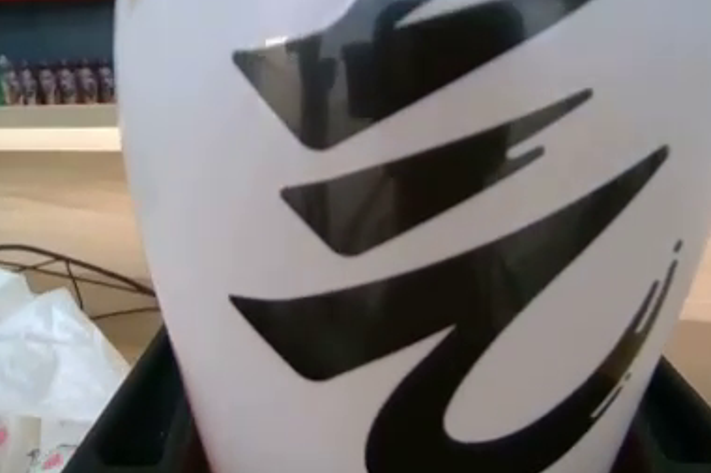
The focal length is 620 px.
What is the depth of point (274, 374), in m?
0.066
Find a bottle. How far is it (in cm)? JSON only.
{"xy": [416, 395], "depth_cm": 6.4}
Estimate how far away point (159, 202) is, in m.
0.063
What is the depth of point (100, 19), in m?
2.102
